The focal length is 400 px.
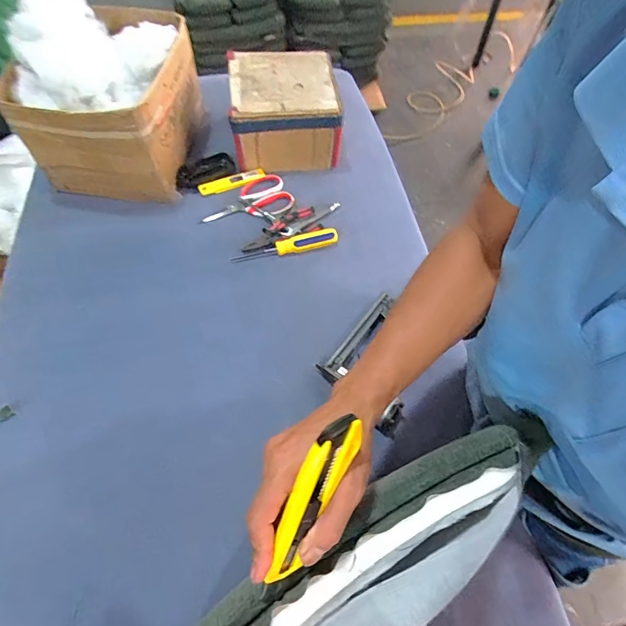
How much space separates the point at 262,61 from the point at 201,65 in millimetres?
1222

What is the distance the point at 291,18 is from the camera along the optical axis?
172.1 cm

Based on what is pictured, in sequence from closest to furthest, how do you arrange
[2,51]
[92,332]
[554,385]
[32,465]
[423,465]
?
[554,385]
[423,465]
[32,465]
[92,332]
[2,51]

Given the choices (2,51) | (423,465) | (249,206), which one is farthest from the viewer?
(2,51)

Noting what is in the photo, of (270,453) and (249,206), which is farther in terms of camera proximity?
(249,206)

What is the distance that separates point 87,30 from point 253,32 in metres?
1.027

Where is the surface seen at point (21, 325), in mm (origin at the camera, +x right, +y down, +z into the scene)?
(-471, 20, 646)

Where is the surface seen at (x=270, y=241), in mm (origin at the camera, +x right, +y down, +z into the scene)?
(-79, -131, 735)

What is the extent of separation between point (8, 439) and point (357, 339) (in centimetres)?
53.0

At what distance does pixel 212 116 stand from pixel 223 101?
0.093 metres

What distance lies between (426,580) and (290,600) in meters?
0.108

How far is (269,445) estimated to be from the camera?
12.24 inches

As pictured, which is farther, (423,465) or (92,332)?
(92,332)

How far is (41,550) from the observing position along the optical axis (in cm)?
52.8

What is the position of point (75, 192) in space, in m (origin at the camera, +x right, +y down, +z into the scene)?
(-0.481, -0.243, 0.807)

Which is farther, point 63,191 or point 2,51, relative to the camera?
point 2,51

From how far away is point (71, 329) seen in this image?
671 millimetres

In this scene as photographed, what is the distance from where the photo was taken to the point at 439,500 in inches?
13.53

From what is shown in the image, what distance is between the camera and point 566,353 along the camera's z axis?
280 millimetres

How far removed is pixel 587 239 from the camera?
0.778 feet

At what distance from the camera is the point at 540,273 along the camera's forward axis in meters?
0.290

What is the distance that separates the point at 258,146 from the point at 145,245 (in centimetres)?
28.6

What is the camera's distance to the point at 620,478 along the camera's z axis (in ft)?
0.812
